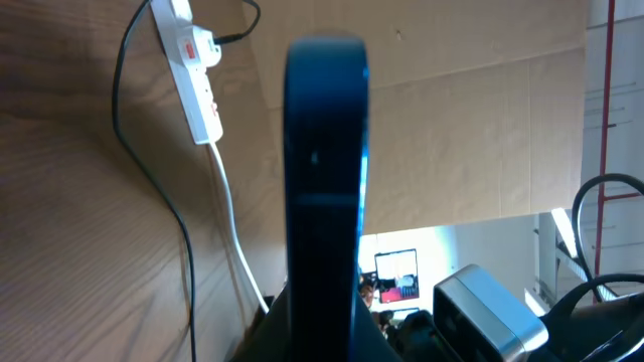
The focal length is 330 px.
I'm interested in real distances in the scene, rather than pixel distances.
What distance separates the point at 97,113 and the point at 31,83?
5.8cm

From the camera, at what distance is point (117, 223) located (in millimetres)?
297

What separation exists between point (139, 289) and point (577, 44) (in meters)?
0.966

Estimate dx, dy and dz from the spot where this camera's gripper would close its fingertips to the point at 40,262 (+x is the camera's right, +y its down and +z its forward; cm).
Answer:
(-19.4, 2.2, 12.7)

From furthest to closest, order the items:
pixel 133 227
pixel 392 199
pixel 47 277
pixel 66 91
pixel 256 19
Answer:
pixel 392 199 → pixel 256 19 → pixel 133 227 → pixel 66 91 → pixel 47 277

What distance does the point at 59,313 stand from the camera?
22.9 cm

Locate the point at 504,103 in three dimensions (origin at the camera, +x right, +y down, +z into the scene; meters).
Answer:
(0.444, -0.193, 0.800)

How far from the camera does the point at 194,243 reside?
41.9cm

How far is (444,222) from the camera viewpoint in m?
0.917

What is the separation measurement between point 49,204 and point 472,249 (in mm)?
3798

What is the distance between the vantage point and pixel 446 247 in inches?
138.70

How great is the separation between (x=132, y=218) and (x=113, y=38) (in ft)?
0.611

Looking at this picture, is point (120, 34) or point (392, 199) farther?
point (392, 199)

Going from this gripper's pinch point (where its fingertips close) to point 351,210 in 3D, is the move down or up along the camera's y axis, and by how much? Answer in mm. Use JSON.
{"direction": "up", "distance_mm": 29}

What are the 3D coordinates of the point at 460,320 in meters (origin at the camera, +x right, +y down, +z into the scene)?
(0.065, 0.066, 0.154)

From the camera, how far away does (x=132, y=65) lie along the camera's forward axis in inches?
14.00

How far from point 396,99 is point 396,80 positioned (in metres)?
0.044

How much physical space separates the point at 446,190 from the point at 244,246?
1.874 ft

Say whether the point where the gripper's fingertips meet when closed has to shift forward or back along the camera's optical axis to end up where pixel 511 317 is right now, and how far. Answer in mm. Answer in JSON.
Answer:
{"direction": "forward", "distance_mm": 41}

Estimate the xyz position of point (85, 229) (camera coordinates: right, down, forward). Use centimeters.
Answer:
(-19.3, 3.9, 26.1)

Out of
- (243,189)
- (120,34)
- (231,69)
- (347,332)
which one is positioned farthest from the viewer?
(231,69)

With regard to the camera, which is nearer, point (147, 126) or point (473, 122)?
point (147, 126)

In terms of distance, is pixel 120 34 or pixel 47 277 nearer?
pixel 47 277

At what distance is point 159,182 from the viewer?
0.369 meters

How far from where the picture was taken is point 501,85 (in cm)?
78.9

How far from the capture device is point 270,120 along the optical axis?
34.87 inches

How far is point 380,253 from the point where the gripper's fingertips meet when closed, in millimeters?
2748
